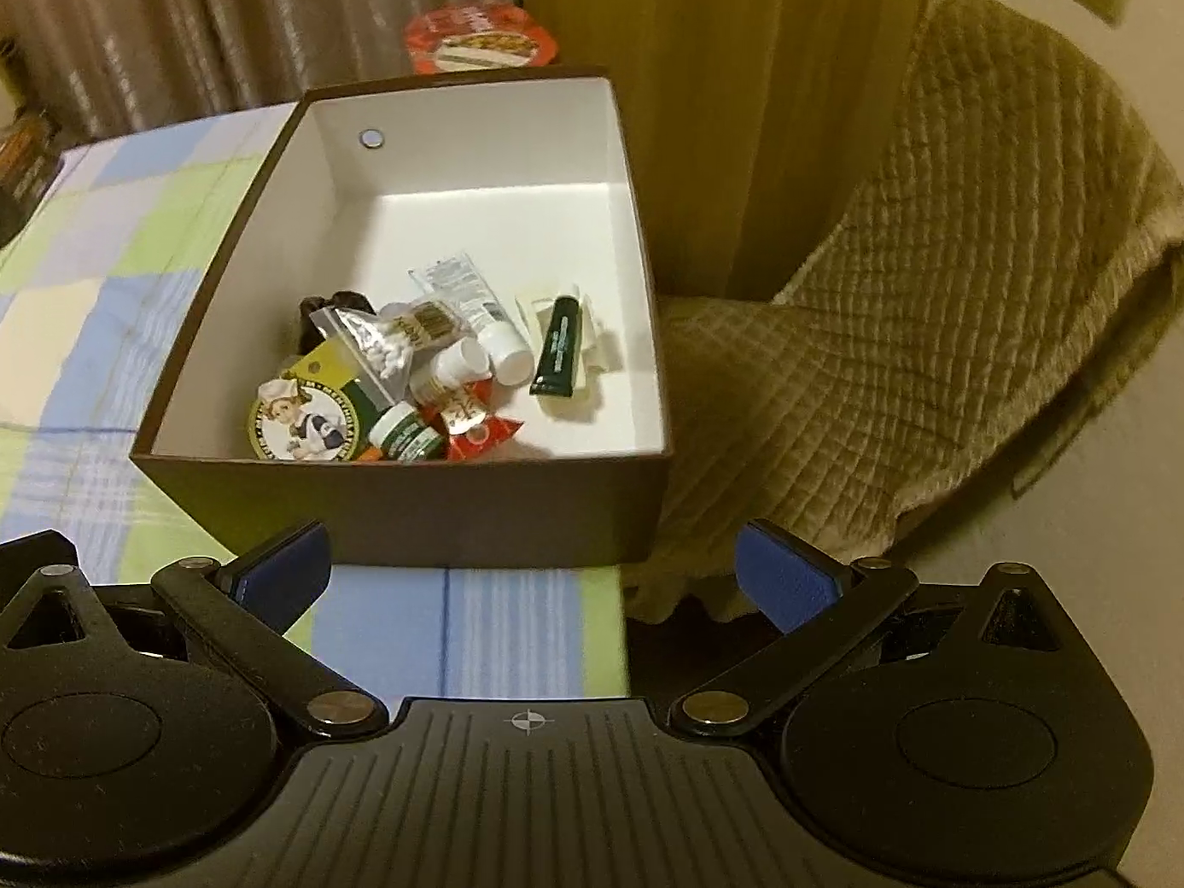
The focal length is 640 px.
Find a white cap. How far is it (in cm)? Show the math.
Pixel: (512, 359)
Edges: (494, 322), (522, 384)
Size in pixels = √((522 - 494)² + (384 - 322)²) = 68 px
Actual size ≈ 4.2 cm
Distance from the camera = focal length × actual size / size in pixels = 640 × 4.2 / 68 = 39.5 cm
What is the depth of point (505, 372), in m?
0.381
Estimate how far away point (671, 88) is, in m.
0.698
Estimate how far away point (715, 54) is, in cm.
65.8
